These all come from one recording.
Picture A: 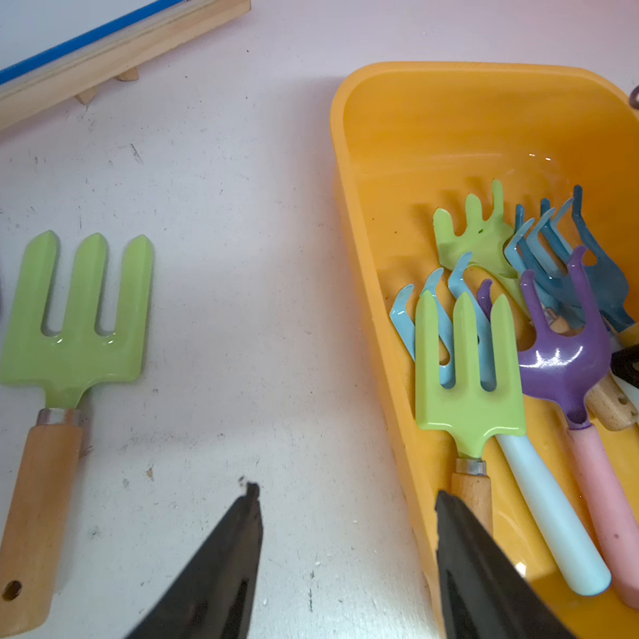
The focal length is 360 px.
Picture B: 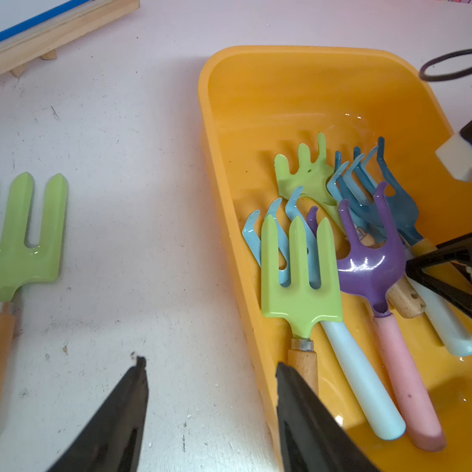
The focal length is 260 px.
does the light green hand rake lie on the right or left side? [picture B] Left.
